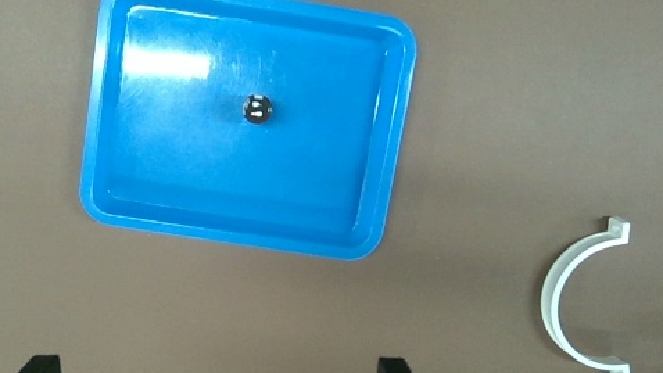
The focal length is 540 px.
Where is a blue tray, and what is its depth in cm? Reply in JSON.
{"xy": [138, 165], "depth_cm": 60.4}
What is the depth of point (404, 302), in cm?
63.5
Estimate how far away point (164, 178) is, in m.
0.61
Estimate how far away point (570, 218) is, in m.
0.62
